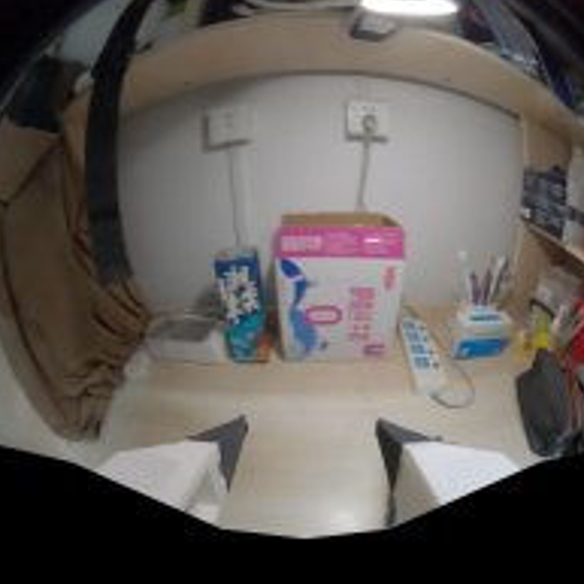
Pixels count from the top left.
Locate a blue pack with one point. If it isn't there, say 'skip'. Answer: (240, 307)
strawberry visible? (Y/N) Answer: N
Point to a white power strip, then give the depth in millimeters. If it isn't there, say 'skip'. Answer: (425, 358), 469 mm
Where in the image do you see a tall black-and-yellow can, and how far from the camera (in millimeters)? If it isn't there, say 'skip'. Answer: skip
